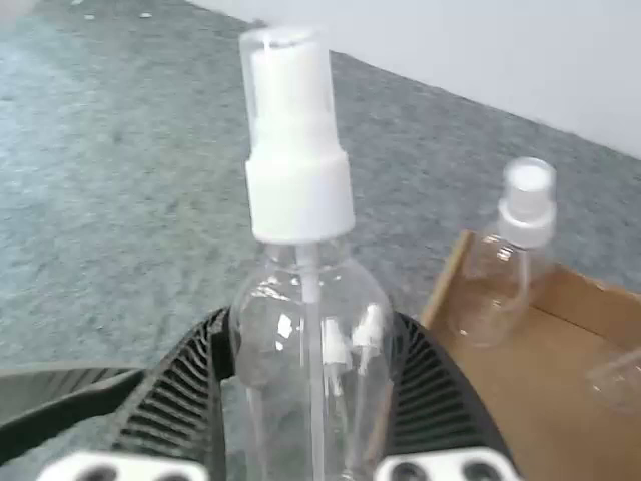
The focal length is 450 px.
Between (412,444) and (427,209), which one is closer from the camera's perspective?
(412,444)

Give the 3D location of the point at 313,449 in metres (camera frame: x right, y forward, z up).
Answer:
(-0.004, 0.124, -0.057)

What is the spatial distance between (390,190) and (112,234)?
0.263 metres

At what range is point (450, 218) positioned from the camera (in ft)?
1.410

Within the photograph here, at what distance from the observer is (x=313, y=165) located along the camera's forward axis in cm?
10.4

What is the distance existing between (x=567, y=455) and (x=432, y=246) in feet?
0.620

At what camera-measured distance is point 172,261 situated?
1.300ft

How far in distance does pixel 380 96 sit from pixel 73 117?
0.342 m

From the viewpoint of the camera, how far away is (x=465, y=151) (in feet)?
1.561

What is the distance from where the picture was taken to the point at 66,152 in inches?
18.38

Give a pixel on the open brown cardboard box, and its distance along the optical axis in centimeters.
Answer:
[561,402], 33.0 centimeters

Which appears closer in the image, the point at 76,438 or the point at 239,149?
the point at 76,438

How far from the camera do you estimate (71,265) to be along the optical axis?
0.390 meters

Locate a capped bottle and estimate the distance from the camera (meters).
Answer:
[301,312], 0.112 meters

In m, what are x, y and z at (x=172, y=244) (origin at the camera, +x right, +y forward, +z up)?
(-0.142, 0.408, -0.002)

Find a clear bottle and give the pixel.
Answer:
[301, 281]

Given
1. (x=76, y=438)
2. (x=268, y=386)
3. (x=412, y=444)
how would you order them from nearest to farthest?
(x=412, y=444)
(x=268, y=386)
(x=76, y=438)

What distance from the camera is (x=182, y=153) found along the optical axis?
1.555 ft

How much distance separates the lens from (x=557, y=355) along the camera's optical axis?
0.349m

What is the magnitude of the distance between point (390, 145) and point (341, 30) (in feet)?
0.549
